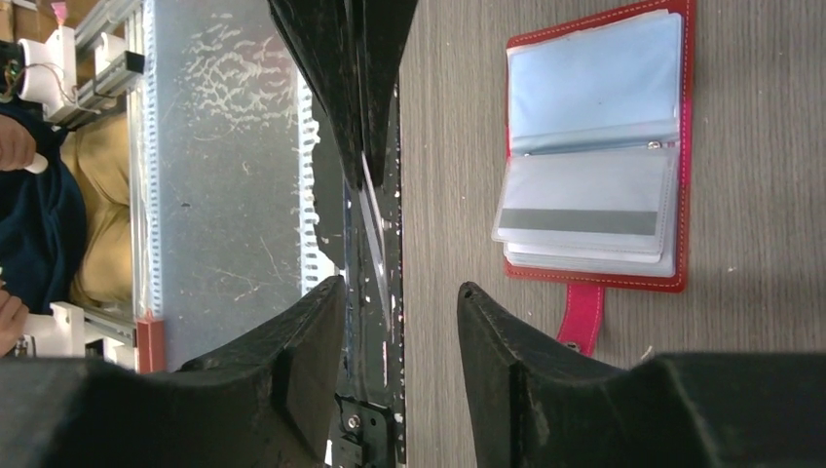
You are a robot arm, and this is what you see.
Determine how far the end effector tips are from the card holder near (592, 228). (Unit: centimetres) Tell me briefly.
14cm.
